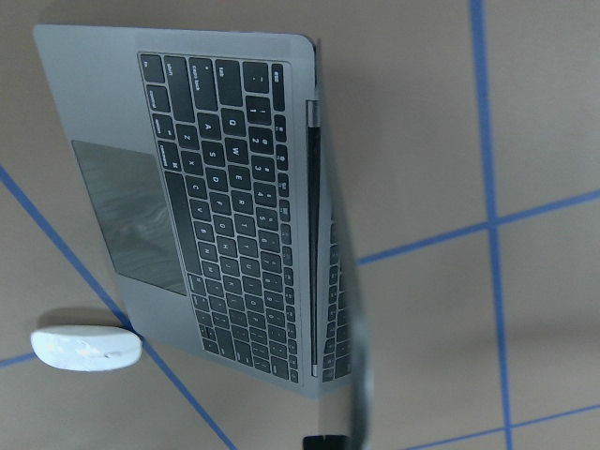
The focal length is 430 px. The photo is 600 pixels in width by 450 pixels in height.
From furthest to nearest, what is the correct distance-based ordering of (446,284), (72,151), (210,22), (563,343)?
(563,343) > (446,284) > (72,151) > (210,22)

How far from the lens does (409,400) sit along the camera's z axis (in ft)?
1.966

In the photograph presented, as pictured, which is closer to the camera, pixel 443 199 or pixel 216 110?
pixel 216 110

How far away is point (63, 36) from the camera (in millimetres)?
305

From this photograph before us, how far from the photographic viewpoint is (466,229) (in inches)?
17.02

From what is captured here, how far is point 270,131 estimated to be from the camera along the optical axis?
273mm

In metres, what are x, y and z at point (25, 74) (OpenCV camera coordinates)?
(-0.207, -0.115, 0.327)

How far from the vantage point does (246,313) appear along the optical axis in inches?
15.48

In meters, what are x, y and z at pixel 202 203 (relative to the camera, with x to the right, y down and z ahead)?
(-0.074, -0.018, 0.333)

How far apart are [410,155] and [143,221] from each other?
24.1 cm

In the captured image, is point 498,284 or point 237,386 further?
point 237,386

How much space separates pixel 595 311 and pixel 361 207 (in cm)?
32.8

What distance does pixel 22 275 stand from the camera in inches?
17.36

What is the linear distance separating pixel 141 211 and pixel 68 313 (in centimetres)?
18.6

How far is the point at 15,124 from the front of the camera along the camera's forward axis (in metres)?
0.349

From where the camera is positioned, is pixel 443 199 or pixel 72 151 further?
pixel 443 199

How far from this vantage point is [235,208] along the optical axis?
1.051 ft

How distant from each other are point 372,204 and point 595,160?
20.4 centimetres

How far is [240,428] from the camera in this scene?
24.44 inches

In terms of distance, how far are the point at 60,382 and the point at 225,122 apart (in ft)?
1.464

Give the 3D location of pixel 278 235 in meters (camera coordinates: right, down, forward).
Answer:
(-0.015, 0.007, 0.320)

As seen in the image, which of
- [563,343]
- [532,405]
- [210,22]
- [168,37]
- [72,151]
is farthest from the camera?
[532,405]

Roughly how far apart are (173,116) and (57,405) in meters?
0.473
